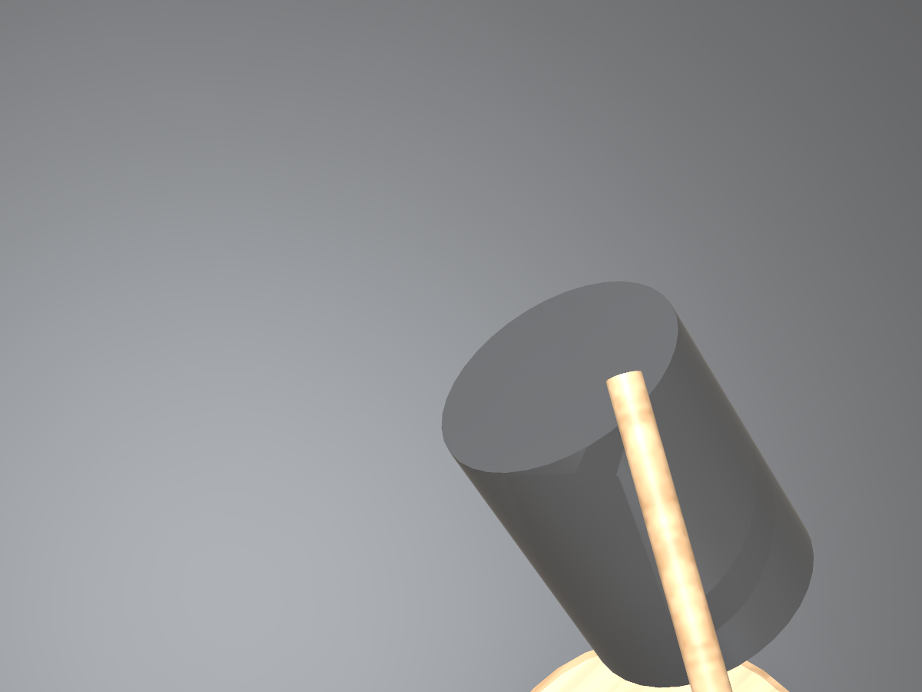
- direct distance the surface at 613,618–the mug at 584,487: 5.4 cm
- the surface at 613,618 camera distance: 54.5 cm
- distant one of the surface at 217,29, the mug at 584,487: the surface at 217,29
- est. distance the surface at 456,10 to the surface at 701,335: 17.7 cm
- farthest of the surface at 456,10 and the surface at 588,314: the surface at 456,10
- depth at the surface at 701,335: 75.4 cm
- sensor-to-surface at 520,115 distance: 78.6 cm
